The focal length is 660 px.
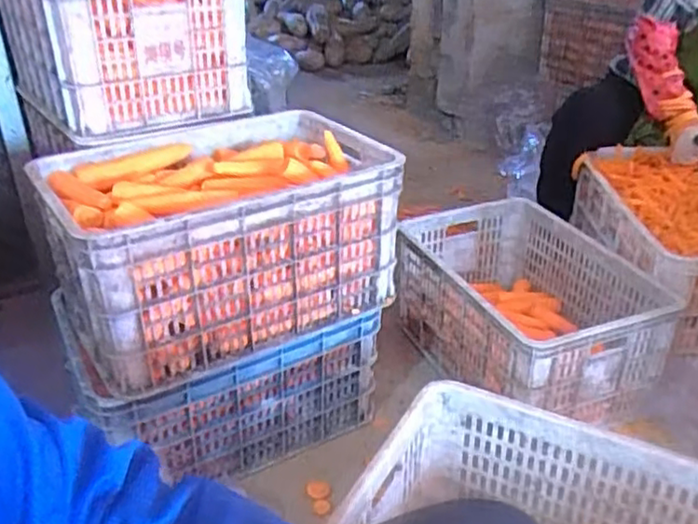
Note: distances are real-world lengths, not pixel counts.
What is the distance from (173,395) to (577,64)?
196.1cm

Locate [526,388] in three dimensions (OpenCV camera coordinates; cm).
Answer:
(30.8, 22.0, 114.2)

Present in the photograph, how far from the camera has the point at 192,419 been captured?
41.68 inches

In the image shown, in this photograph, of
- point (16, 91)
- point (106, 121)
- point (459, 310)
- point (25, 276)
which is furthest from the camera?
point (25, 276)

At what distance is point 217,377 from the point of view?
40.99 inches

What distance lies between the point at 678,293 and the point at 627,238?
19.7cm

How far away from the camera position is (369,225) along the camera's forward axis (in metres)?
1.098

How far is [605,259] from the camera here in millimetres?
1399

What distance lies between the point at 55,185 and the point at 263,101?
160.0 centimetres

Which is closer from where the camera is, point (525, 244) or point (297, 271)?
point (297, 271)

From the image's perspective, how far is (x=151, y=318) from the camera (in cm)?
93.5

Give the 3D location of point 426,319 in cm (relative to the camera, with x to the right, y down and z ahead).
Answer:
(17.1, 12.7, 145.1)

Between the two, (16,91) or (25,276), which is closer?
(16,91)

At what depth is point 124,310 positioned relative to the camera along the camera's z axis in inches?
35.59

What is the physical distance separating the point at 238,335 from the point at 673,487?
65.0cm

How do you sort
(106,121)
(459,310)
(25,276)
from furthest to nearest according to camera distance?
(25,276) > (459,310) > (106,121)

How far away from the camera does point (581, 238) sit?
1442 millimetres

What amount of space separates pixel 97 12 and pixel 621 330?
106.6 cm

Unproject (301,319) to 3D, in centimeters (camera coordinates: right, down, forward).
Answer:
(-7.9, 9.5, 109.4)

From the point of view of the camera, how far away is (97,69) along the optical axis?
1157 mm

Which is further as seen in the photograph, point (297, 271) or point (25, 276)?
point (25, 276)

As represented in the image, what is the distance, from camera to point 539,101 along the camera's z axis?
2.405m

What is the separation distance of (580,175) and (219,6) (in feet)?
3.239
